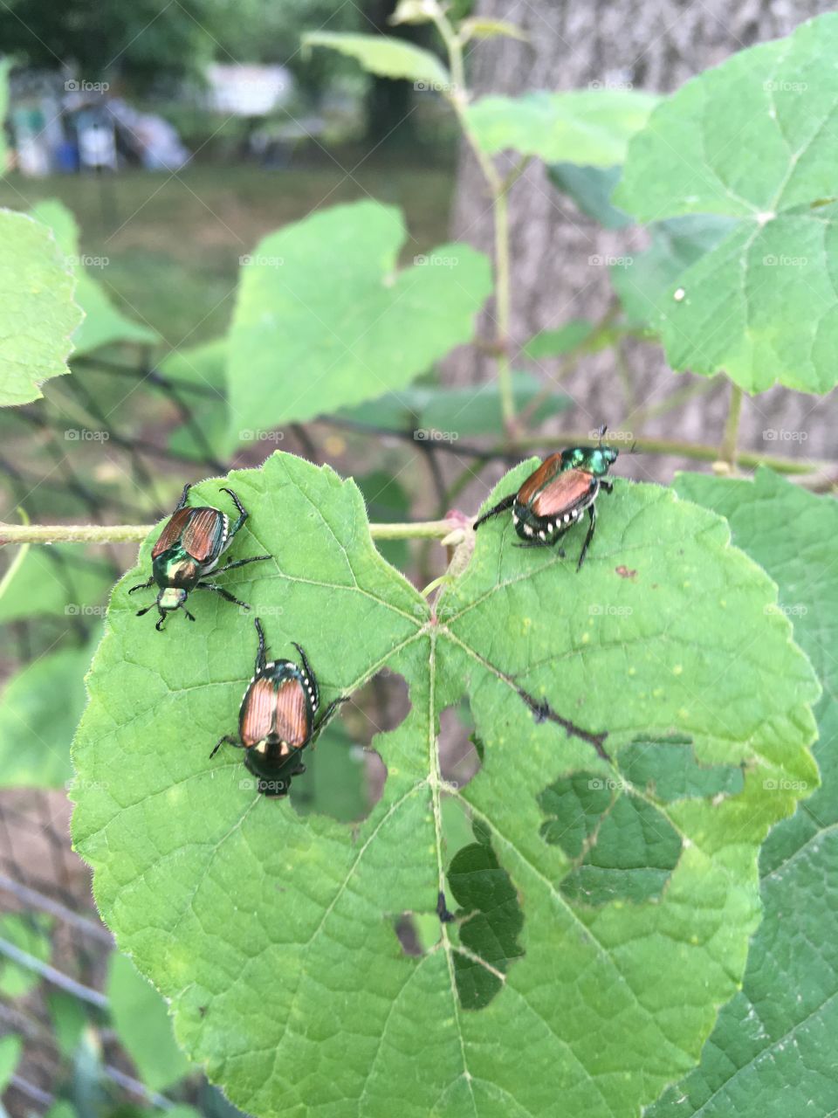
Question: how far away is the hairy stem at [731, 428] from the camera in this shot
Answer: 12 centimetres

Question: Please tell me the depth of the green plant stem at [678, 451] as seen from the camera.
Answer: 14 centimetres

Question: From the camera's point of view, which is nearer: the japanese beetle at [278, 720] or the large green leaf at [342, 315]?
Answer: The japanese beetle

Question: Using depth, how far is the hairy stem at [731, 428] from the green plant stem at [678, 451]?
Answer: 2 centimetres

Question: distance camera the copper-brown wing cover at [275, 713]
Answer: 9 centimetres

